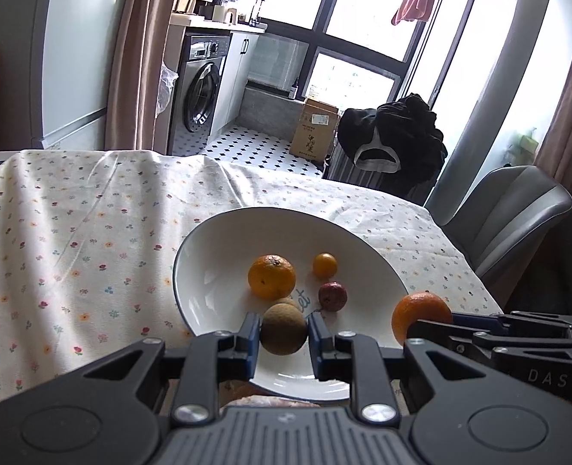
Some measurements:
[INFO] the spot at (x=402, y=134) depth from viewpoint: 112.3 centimetres
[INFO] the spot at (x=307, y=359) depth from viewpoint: 23.9 centimetres
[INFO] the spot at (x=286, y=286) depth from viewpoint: 26.7 centimetres
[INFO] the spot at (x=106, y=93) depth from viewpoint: 93.0 centimetres
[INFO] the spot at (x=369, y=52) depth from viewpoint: 234.7 centimetres
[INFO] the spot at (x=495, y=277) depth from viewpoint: 89.3 centimetres
